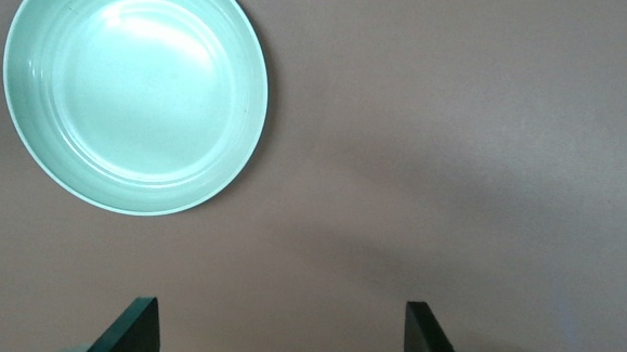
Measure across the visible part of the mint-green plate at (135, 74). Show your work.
Actual size: about 19.6 cm
Edge pixels: (4, 81), (266, 81)
Size in the image = 266 - 4 = 262 px
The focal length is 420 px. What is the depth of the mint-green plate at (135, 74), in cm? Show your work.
Distance from the camera = focal length * actual size / size in the image = 420 * 19.6 / 262 = 31.4 cm
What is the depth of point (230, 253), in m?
0.368
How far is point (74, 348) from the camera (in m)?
0.388
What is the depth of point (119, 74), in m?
0.332
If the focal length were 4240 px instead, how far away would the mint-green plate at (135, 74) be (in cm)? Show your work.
Distance from the camera = focal length * actual size / size in the image = 4240 * 19.6 / 262 = 317.2 cm
